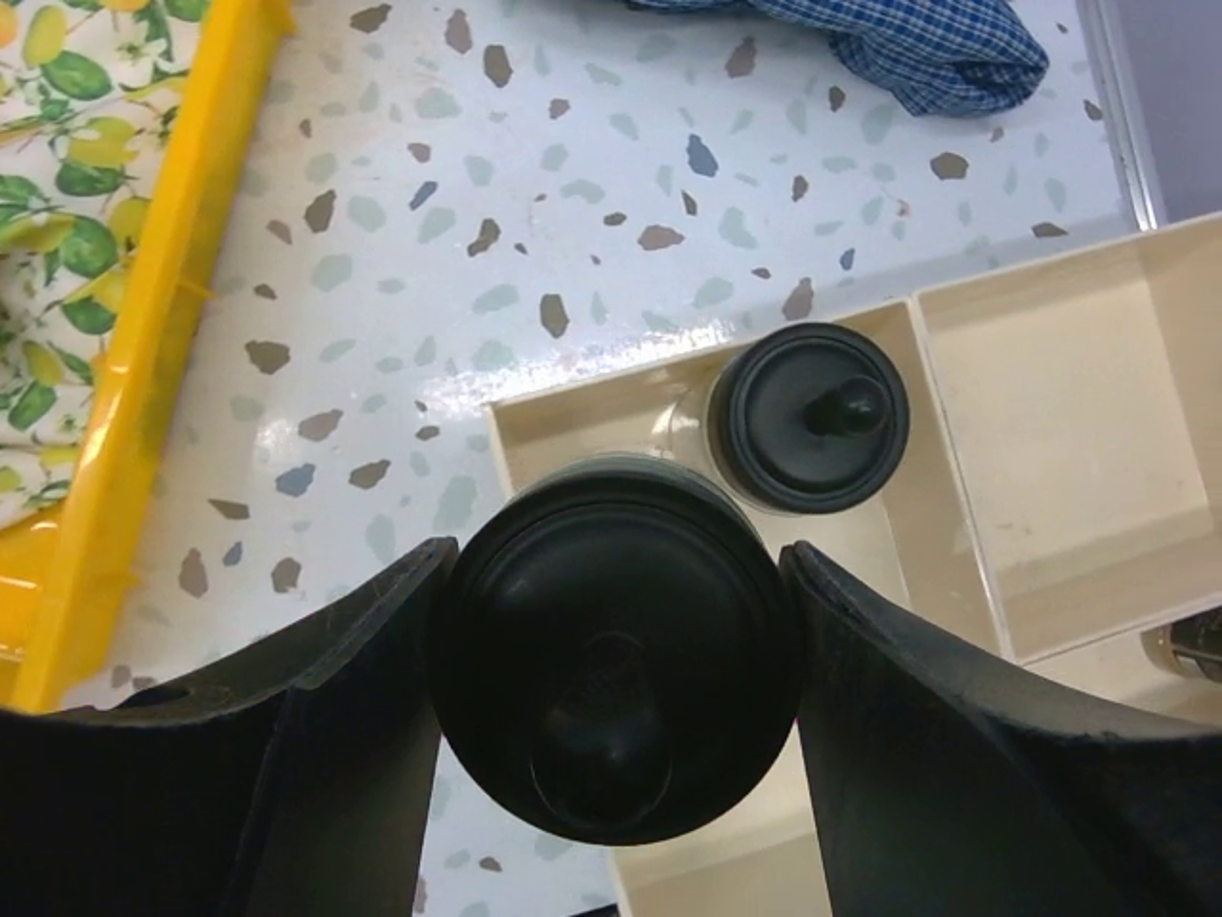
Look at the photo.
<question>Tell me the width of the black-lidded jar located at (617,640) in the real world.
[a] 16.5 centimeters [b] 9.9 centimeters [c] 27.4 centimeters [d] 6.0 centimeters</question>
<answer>[d]</answer>
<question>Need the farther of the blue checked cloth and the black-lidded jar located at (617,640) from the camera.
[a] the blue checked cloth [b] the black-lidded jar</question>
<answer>[a]</answer>
